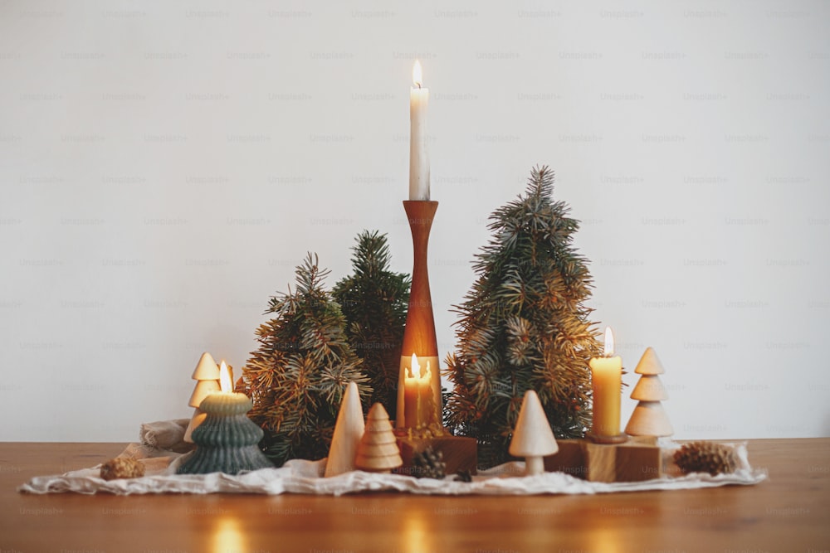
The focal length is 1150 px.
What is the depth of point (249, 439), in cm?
123.1
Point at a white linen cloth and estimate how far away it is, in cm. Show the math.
Pixel: (367, 483)
Opposite edges: (18, 489), (762, 477)
Span in the image = √((762 − 18)² + (489 − 477)²) = 744 px
Physical span ≈ 77.2 cm
Depth = focal length × physical span / span in the image = 1150 × 77.2 / 744 = 119.3 cm
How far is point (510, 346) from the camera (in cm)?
127.6
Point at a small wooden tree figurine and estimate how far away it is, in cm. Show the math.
Pixel: (346, 434)
Opposite edges: (336, 475), (356, 384)
Span in the image = √((356 − 336)² + (475 − 384)²) = 93 px
Physical span ≈ 10.0 cm
Depth = focal length × physical span / span in the image = 1150 × 10.0 / 93 = 123.7 cm
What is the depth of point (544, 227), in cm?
131.4
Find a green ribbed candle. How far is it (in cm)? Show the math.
Pixel: (226, 438)
Opposite edges: (217, 472), (237, 394)
Span in the image = √((237 − 217)² + (472 − 394)²) = 81 px
Physical span ≈ 8.6 cm
Depth = focal length × physical span / span in the image = 1150 × 8.6 / 81 = 122.1 cm
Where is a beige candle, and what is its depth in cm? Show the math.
Pixel: (607, 390)
Opposite edges: (605, 435), (608, 327)
Span in the image = √((608 − 605)² + (435 − 327)²) = 108 px
Physical span ≈ 11.6 cm
Depth = focal length × physical span / span in the image = 1150 × 11.6 / 108 = 123.5 cm
